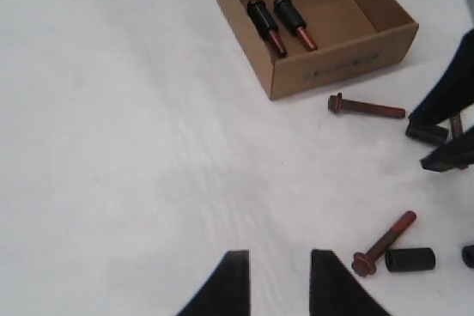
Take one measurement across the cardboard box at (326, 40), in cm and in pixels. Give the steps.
True span: about 16.8 cm
Edge pixels: (237, 40), (412, 40)
Span in pixels = 412 - 237 = 175 px
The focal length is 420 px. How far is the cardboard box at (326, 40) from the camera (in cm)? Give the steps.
Depth = focal length * true span / span in pixels = 420 * 16.8 / 175 = 40.3 cm
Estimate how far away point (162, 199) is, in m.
0.342
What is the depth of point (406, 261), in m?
0.319
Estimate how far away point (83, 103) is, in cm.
38.0
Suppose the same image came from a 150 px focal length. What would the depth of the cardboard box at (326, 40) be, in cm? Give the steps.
Depth = focal length * true span / span in pixels = 150 * 16.8 / 175 = 14.4 cm
